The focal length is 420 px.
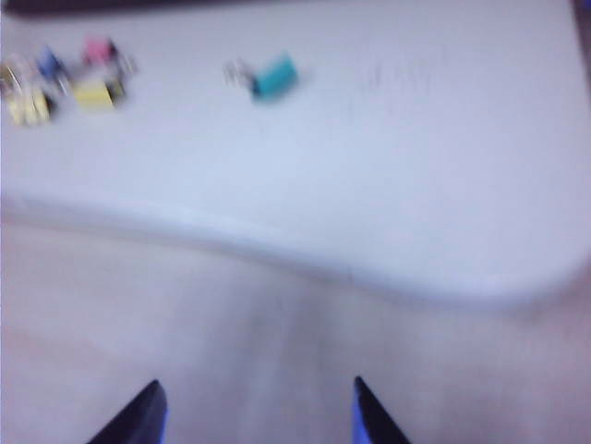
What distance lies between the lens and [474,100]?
20.0 centimetres

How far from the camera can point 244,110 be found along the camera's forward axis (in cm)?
23.0

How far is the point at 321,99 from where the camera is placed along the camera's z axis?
0.223 m

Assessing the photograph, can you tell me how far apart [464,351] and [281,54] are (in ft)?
0.648

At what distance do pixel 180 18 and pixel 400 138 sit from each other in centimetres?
22.7

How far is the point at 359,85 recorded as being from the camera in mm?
226

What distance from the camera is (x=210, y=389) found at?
18.8 cm

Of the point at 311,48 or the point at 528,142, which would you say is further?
the point at 311,48

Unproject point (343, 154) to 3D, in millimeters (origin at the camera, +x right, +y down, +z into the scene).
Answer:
(19, -30, 192)

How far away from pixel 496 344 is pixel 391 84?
0.444 ft

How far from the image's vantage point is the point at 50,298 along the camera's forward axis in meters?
0.240

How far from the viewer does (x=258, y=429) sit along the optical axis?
0.173 m

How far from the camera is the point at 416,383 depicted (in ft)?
0.572

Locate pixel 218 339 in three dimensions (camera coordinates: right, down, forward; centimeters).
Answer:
(-4.0, 5.8, 20.3)

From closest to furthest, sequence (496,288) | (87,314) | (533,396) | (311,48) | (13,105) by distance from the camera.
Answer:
(496,288), (533,396), (87,314), (311,48), (13,105)

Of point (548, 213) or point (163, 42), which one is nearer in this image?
point (548, 213)

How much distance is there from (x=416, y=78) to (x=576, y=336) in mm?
141
